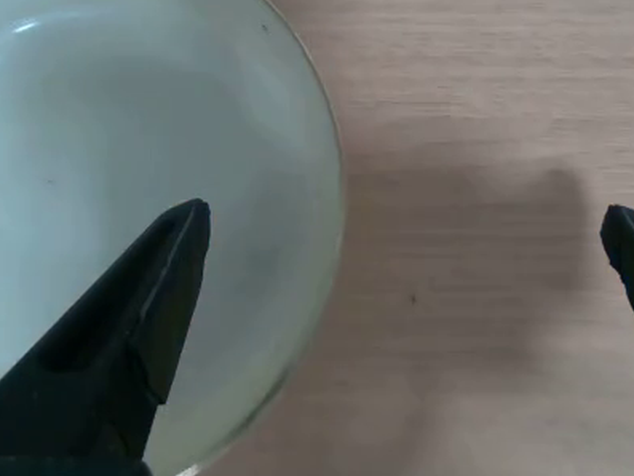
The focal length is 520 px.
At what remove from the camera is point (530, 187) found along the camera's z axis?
0.457ft

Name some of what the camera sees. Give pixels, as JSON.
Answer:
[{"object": "small bowl", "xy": [72, 218]}]

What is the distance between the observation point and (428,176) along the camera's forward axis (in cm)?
14.4

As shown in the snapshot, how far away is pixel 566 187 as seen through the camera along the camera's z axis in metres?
0.138

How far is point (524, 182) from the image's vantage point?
140 millimetres

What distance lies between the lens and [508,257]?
137 mm
